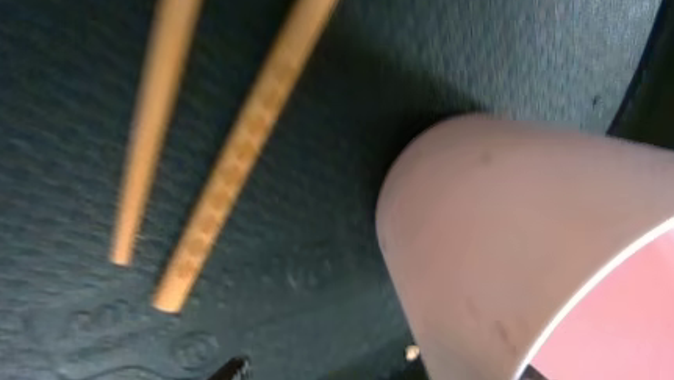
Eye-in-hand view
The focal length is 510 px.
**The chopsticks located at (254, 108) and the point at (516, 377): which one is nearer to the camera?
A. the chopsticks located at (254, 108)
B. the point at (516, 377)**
B

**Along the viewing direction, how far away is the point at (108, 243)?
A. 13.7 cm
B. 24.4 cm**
A

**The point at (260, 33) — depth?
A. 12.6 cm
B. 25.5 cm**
A

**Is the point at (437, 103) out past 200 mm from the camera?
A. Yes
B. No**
B

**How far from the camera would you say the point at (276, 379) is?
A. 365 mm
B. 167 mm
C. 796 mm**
B

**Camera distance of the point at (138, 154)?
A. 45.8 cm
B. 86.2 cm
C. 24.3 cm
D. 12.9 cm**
D

